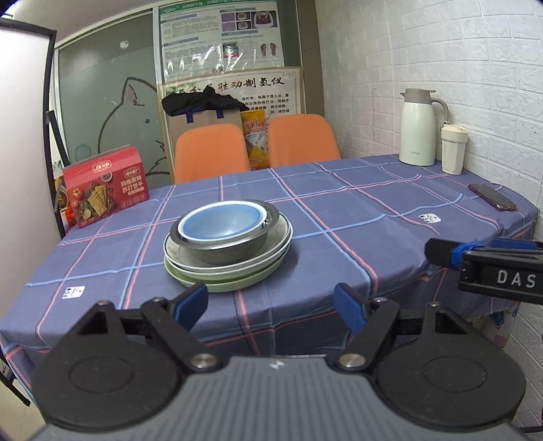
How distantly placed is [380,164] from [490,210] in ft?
1.348

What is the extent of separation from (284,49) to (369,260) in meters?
1.601

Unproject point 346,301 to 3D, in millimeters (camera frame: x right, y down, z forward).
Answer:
(34, 40, 123)

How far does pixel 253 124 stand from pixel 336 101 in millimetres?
542

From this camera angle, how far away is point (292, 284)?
0.290 m

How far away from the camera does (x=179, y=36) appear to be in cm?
118.0

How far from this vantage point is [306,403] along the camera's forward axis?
44 mm

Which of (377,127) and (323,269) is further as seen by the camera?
(377,127)

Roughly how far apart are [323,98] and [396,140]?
0.814m

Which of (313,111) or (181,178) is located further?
(313,111)

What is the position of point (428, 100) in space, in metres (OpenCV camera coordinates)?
(0.476, -0.396, 0.631)

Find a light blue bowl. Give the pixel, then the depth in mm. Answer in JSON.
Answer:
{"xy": [221, 226], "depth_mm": 355}

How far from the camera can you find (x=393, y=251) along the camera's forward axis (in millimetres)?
327

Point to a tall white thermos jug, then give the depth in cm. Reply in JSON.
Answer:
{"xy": [419, 129], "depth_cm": 67.3}

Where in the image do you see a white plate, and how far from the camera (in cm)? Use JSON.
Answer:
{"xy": [275, 249], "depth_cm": 29.2}

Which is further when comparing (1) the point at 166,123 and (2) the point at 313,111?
(2) the point at 313,111

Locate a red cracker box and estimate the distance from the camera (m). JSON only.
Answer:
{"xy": [105, 188], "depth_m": 0.533}

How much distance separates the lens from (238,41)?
1.292 meters

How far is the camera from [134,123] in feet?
4.576

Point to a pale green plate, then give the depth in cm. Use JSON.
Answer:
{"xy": [238, 283], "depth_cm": 27.8}

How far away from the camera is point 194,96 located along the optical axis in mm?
1280

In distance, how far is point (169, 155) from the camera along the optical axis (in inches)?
58.91

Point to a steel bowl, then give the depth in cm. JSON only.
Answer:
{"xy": [221, 253], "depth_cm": 27.7}
